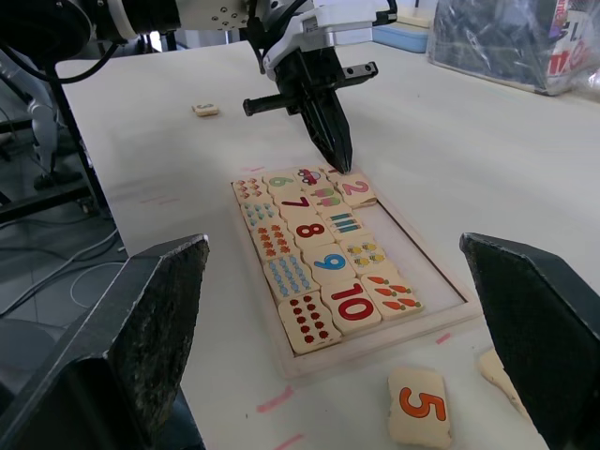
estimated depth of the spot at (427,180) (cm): 33.7
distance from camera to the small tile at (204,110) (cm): 46.0
